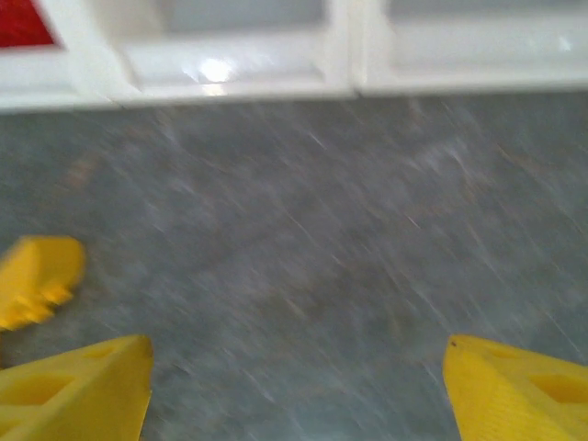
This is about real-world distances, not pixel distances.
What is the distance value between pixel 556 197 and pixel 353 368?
0.429 ft

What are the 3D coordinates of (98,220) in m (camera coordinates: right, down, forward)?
(-0.117, 0.002, 0.209)

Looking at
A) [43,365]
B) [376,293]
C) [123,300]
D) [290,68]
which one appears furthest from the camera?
[123,300]

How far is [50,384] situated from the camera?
0.070 metres

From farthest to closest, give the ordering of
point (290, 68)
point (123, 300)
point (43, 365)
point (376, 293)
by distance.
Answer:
1. point (123, 300)
2. point (376, 293)
3. point (290, 68)
4. point (43, 365)

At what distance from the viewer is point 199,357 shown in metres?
0.194

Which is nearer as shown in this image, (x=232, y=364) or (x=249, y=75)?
(x=249, y=75)

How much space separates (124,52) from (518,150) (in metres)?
0.194

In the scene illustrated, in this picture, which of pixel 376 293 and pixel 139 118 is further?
pixel 139 118

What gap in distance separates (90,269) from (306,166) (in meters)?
0.139

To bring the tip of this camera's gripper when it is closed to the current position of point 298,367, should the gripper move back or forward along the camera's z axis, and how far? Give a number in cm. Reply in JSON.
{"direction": "forward", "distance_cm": 9.2}

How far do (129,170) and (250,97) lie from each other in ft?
0.271

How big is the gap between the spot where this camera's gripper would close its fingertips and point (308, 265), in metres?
0.096

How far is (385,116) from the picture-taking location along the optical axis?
0.189 m

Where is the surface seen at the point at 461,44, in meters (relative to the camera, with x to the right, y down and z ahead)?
(0.066, -0.070, 0.144)

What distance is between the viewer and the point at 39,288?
0.184 metres

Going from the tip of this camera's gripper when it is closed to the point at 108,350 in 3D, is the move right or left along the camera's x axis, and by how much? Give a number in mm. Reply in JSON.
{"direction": "left", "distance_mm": 43}

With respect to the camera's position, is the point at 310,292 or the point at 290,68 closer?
the point at 290,68

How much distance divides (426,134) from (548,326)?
10.9cm

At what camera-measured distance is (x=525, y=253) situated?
17.3cm

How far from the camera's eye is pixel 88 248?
0.209 metres

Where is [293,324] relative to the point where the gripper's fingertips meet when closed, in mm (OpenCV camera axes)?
(-3, 21, 94)

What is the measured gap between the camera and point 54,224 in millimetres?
214

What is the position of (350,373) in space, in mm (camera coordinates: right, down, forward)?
(27, 79, 181)

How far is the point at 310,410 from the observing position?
0.600ft

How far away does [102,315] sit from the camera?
0.204 m

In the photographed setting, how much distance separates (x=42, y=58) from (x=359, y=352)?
0.211 metres
